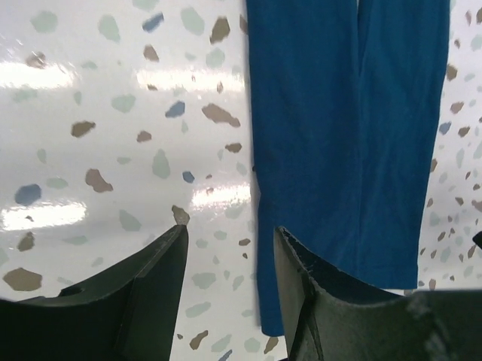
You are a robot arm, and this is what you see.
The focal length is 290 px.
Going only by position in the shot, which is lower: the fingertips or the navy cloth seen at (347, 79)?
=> In the shot, the fingertips appear lower than the navy cloth seen at (347, 79).
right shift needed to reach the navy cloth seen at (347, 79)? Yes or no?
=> yes
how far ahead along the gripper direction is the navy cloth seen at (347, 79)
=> 15.0 centimetres ahead.
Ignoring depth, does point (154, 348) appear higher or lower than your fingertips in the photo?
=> Point (154, 348) is lower in the photo.
